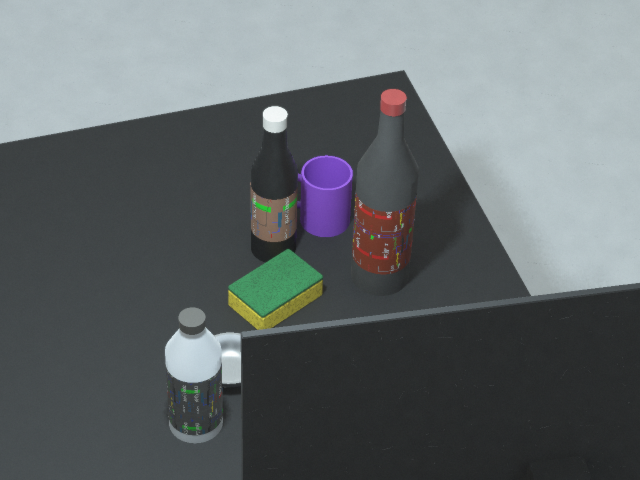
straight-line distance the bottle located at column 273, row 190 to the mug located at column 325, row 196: 0.10 m
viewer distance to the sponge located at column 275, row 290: 2.08 m
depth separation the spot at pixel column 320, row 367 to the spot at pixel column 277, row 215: 0.67 m
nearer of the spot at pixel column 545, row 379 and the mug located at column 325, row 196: the spot at pixel column 545, row 379
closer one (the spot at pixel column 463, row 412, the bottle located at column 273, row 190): the spot at pixel column 463, row 412
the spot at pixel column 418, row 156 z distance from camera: 2.32 m
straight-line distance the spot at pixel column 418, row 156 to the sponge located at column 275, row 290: 0.36 m
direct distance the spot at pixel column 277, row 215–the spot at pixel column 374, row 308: 0.17 m
